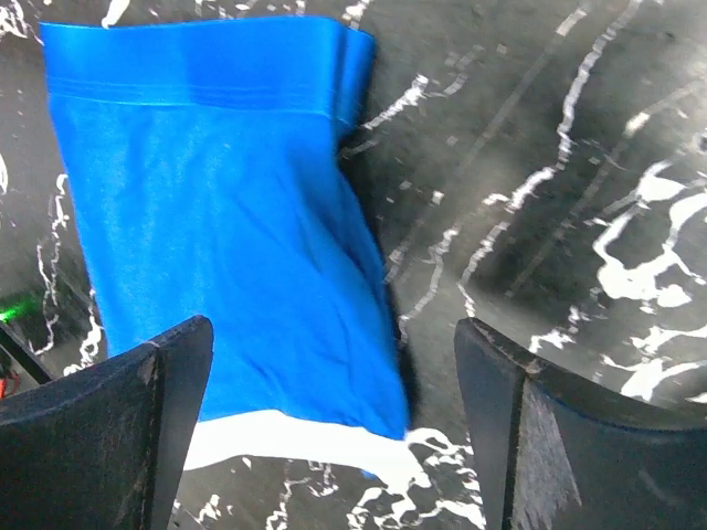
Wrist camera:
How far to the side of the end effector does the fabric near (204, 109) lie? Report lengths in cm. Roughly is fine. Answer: 5 cm left
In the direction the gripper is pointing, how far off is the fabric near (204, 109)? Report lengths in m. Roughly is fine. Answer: 0.09 m
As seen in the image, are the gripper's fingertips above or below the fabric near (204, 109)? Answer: below
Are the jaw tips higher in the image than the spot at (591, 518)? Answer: yes
